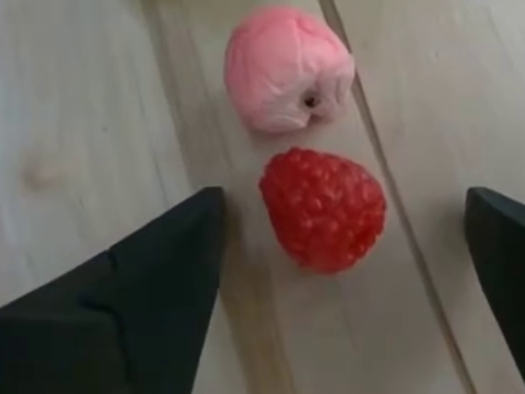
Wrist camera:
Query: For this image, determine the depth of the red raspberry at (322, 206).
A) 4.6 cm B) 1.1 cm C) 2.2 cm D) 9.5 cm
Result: D
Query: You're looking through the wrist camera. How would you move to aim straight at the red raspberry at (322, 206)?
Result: Left: 0.8 cm / up: 0.7 cm
